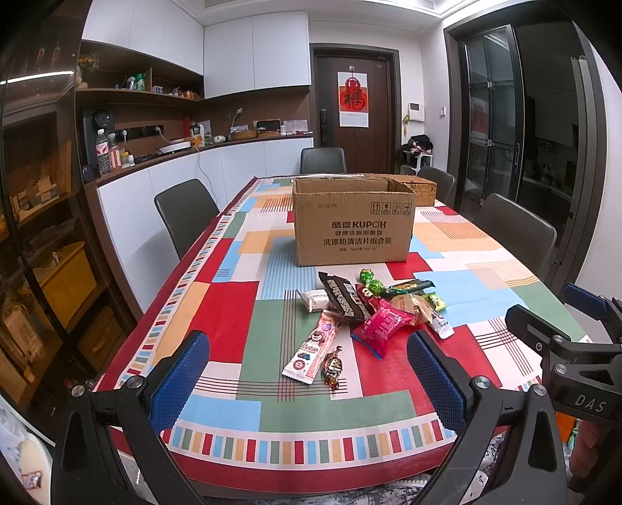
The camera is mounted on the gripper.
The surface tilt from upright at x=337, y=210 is 2 degrees.
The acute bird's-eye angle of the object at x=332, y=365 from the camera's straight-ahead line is 5 degrees.
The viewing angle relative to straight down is 61 degrees.
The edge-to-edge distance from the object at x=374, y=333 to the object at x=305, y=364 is 0.023 m.
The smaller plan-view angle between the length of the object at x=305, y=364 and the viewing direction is 28 degrees.
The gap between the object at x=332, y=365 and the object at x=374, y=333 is 0.033 m.
